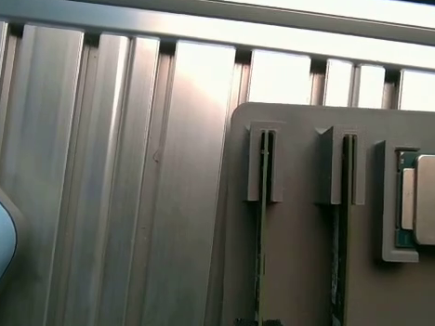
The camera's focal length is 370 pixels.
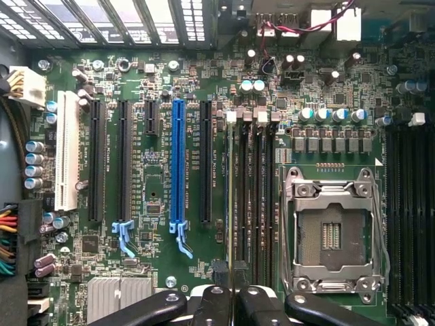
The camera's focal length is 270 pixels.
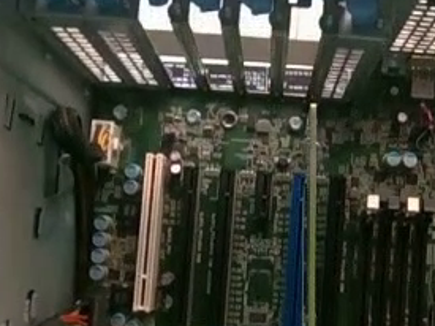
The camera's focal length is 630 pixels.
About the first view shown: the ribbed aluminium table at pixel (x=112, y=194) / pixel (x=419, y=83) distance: 0.17 m.
